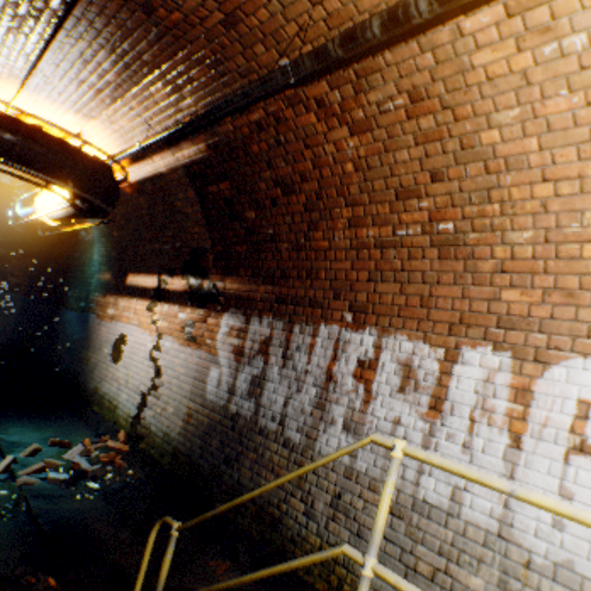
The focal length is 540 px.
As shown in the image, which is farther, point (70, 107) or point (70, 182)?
point (70, 107)

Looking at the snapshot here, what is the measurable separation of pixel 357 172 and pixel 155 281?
5.26 metres

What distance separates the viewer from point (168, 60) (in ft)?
16.5

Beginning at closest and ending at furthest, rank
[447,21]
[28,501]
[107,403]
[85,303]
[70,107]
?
[447,21], [28,501], [70,107], [107,403], [85,303]

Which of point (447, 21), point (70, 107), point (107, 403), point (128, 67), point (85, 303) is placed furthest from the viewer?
point (85, 303)

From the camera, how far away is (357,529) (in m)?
4.15

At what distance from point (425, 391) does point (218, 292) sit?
3627mm

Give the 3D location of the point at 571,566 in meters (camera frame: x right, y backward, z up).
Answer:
(1.53, -2.83, -1.50)

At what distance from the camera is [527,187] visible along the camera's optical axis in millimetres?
3356

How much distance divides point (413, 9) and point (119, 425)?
7728 millimetres

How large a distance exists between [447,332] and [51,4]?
425cm

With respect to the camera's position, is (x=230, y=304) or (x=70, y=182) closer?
(x=70, y=182)

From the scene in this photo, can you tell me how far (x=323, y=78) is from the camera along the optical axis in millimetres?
4250

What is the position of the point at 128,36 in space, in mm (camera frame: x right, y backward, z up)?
(-1393, -4818, 2155)

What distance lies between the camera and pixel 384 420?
167 inches

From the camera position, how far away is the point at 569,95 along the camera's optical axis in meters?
2.96

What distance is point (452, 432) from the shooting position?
370 cm

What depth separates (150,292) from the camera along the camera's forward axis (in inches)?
358

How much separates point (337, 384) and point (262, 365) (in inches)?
50.9

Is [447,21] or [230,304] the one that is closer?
[447,21]

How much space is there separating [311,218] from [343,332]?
1165mm

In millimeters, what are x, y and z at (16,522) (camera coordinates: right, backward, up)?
(-3033, -5933, -2496)

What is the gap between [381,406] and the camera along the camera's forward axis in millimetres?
4307
